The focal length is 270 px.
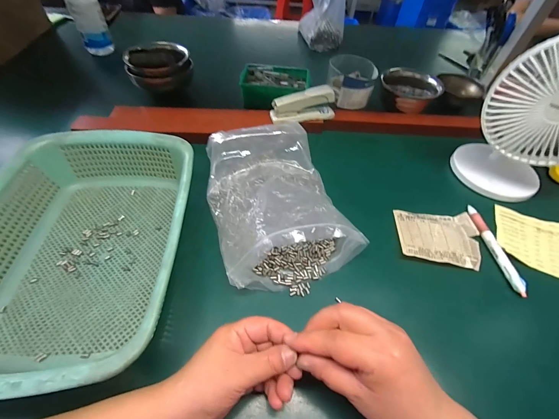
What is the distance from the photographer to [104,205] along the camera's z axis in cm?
38.5

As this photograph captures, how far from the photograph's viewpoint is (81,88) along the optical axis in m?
0.850

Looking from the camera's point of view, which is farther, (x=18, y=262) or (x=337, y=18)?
(x=337, y=18)

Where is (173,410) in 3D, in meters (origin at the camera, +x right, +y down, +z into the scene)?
(-0.080, 0.152, 0.203)

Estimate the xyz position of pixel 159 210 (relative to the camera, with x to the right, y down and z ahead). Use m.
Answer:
(-0.172, 0.001, 0.386)

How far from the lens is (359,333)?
0.207 meters

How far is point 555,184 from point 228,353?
0.611 metres

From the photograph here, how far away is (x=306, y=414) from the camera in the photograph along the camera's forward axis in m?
0.252

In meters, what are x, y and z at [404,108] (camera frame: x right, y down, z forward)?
(0.262, -0.211, 0.564)

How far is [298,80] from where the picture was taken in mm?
580

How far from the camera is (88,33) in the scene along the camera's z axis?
0.638 m

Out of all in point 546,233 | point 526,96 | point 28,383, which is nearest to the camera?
point 28,383

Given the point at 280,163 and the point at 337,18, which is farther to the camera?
the point at 337,18

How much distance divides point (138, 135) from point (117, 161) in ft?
0.220

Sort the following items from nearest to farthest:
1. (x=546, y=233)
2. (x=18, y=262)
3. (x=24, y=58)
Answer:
1. (x=18, y=262)
2. (x=546, y=233)
3. (x=24, y=58)

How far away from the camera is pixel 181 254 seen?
333 mm

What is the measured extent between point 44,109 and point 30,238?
68.5 centimetres

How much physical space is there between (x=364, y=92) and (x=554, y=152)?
0.997 ft

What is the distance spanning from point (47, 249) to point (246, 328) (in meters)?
0.285

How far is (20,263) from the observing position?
322mm

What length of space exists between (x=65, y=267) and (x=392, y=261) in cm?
41.8

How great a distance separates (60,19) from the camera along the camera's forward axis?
2.492 feet

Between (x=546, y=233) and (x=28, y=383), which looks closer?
(x=28, y=383)
